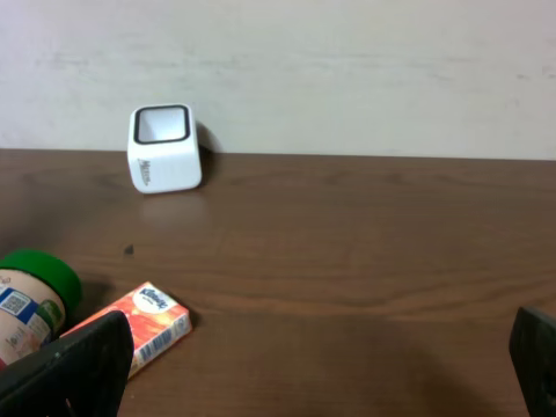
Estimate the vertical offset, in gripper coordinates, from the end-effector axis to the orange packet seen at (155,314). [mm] 118 down
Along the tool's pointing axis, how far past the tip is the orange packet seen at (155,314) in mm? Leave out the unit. 149
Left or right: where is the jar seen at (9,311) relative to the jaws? left
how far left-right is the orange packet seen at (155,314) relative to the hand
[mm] 121 to the left
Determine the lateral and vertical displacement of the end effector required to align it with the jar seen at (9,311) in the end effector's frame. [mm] 199 to the left; 90 down
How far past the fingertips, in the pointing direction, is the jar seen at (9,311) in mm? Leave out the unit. 117
